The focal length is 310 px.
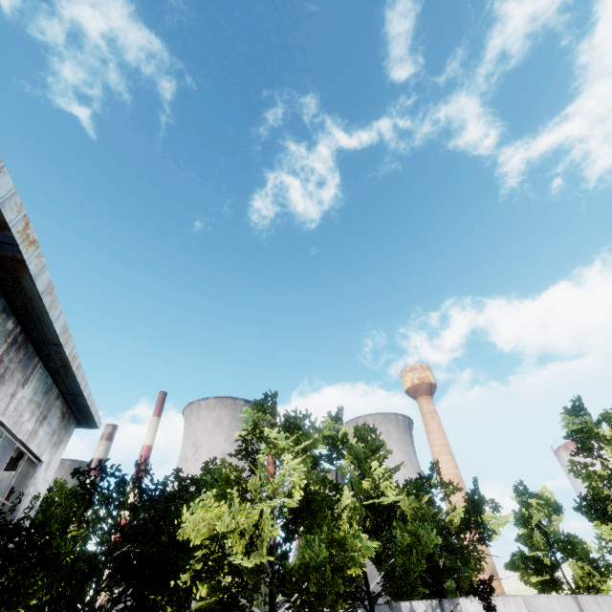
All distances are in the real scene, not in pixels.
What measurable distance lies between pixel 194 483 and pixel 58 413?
11.6 m

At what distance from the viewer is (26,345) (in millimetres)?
8617

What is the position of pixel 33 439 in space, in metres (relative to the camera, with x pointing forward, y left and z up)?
(9.77, 8.68, -4.26)

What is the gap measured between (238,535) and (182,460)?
80.0m

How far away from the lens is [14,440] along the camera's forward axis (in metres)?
9.07

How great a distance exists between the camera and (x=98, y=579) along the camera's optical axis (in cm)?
850

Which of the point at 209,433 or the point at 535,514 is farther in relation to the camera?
the point at 209,433

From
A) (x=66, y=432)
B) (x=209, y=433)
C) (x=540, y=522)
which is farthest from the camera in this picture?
(x=209, y=433)

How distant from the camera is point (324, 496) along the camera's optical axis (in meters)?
12.7

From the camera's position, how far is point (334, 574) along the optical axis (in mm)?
9188

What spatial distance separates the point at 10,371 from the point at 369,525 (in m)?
13.3

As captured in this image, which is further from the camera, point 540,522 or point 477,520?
point 540,522

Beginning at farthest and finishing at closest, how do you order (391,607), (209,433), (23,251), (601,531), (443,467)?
(209,433)
(443,467)
(391,607)
(601,531)
(23,251)

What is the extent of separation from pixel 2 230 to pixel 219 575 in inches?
395

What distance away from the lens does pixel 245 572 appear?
26.7 feet

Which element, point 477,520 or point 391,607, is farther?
point 477,520

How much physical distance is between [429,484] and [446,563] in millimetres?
3914

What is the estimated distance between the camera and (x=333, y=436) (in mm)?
16203

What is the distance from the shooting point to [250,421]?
12383 mm

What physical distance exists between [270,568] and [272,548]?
59cm

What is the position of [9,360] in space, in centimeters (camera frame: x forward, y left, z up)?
(802, 779, -142)

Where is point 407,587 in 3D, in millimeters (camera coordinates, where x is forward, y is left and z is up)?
(12156, -4046, -11188)

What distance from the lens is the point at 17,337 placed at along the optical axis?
8203 mm
